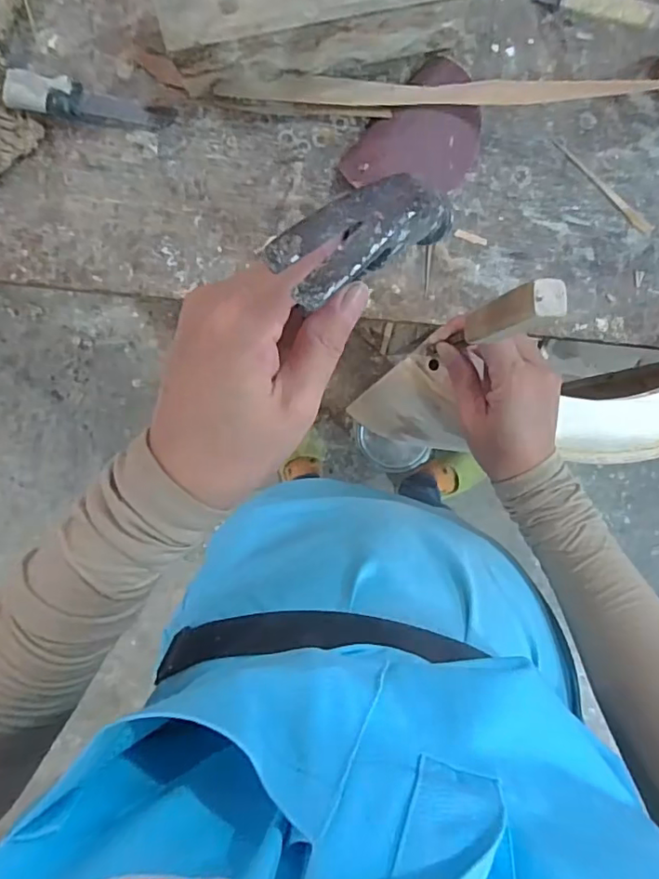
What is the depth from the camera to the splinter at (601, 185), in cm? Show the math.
Opposite edges: (555, 140), (650, 234)
Physical size across the line of sight ≈ 11.0 cm
Size in pixels = √((650 − 555)² + (234 − 140)²) = 134 px
Focal length ≈ 550 px
Depth = focal length × physical size ÷ size in pixels = 550 × 11.0 ÷ 134 = 45.1 cm
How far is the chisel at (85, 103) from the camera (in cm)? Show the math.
Opposite edges: (2, 86), (174, 117)
Physical size across the line of sight ≈ 12.9 cm
Size in pixels = √((174 − 2)² + (117 − 86)²) = 175 px
Depth = focal length × physical size ÷ size in pixels = 550 × 12.9 ÷ 175 = 40.5 cm
